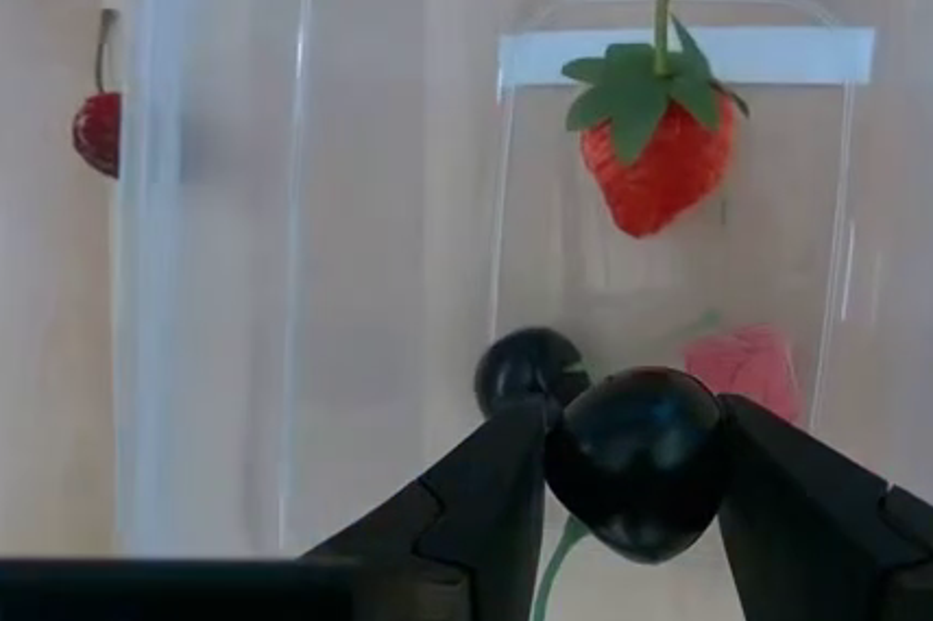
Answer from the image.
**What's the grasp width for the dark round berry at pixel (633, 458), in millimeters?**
24 millimeters.

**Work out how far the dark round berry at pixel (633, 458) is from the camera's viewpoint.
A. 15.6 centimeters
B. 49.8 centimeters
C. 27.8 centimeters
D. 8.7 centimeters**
D

